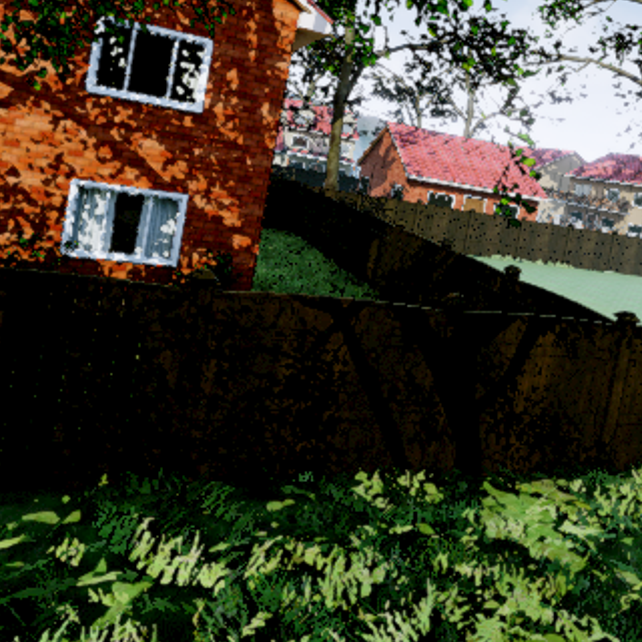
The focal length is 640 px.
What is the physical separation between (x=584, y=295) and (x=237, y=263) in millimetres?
19024

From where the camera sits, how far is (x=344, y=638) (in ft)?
20.1

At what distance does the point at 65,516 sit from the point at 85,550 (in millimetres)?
735

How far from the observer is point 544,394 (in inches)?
373

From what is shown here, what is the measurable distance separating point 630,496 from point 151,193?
31.7 ft

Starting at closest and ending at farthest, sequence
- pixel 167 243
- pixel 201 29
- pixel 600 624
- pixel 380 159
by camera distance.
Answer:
pixel 600 624 < pixel 201 29 < pixel 167 243 < pixel 380 159

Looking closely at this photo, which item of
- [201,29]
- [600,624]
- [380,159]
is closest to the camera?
[600,624]

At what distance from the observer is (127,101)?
39.0ft

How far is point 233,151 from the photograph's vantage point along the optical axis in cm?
1261

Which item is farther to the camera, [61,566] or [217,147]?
[217,147]

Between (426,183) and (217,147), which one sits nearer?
(217,147)

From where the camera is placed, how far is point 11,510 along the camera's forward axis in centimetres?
763

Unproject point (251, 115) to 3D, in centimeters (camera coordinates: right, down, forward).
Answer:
(-135, -411, 1247)

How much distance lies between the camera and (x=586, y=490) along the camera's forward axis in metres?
9.54

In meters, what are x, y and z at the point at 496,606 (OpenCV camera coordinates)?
(1.78, 2.72, 6.78)

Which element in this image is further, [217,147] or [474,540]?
[217,147]

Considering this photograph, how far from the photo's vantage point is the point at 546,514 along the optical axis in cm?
877

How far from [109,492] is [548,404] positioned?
232 inches

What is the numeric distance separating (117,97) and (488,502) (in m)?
9.29

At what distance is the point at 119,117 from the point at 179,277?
10.6ft

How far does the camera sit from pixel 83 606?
21.4 feet

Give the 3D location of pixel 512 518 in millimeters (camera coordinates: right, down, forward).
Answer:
(2399, 2342, 8225)

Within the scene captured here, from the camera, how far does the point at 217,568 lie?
6842 mm
